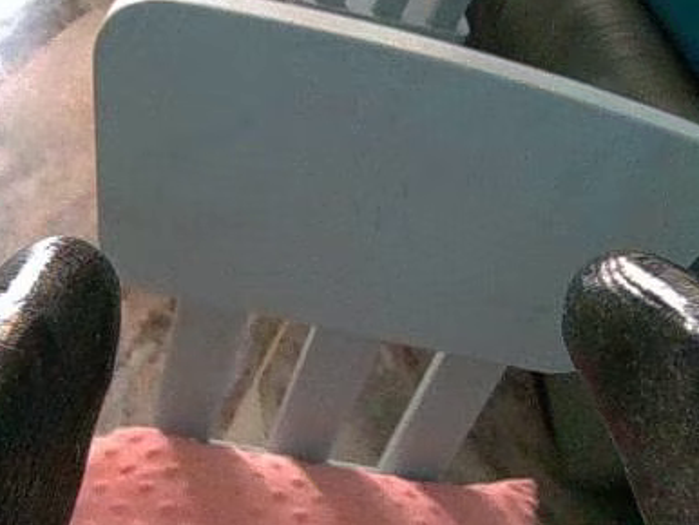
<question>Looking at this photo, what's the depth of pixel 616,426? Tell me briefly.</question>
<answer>The depth of pixel 616,426 is 96 millimeters.</answer>
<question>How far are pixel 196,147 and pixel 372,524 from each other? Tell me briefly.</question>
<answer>Pixel 196,147 and pixel 372,524 sit about 285 millimeters from each other.</answer>
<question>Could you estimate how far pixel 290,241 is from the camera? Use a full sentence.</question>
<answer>Relative to the camera, pixel 290,241 sits at a depth of 436 millimeters.</answer>
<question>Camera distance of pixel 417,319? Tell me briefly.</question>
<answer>The scene depth at pixel 417,319 is 483 millimeters.</answer>
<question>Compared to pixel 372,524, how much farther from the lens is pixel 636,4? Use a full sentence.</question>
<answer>Taking pixel 372,524 as the reference, pixel 636,4 is farther away by 491 millimeters.</answer>
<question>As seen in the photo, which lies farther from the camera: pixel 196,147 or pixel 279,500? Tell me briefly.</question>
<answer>For pixel 196,147 versus pixel 279,500, the deeper object is pixel 279,500.</answer>
